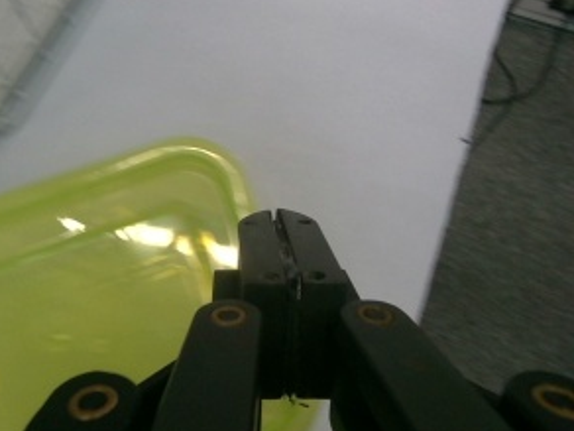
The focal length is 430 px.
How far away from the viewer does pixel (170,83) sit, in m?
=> It's about 0.214m away.
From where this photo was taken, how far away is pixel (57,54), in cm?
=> Pixel (57,54) sits about 21.2cm away.
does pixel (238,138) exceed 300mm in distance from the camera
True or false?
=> false
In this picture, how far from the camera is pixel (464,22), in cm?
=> It's roughly 24.0cm from the lens.
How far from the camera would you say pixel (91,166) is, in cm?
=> Maybe 19.5cm.
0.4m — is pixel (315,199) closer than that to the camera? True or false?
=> true
